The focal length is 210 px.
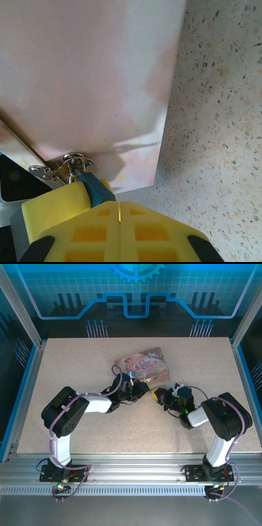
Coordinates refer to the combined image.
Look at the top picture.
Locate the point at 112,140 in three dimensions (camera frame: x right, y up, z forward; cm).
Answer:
(-1.0, -0.5, 11.3)

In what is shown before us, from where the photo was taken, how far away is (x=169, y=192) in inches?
9.03

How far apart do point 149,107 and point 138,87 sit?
1.6cm

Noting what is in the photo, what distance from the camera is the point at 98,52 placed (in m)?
0.067

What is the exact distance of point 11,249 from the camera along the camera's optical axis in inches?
5.26

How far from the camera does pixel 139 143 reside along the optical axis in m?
0.125

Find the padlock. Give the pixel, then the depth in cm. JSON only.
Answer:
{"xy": [94, 187], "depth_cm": 10.1}

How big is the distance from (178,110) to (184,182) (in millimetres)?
65

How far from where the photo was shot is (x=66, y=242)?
0.197ft

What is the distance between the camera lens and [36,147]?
0.321ft

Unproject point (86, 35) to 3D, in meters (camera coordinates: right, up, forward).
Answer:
(-0.013, 0.028, 0.061)

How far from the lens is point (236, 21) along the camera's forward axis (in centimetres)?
10.8

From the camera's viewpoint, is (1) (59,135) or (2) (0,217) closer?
(1) (59,135)

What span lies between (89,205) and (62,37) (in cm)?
7.5

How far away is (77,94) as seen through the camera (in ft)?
0.260

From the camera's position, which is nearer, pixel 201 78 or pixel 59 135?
pixel 59 135

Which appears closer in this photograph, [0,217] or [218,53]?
[218,53]

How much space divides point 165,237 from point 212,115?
0.093 m
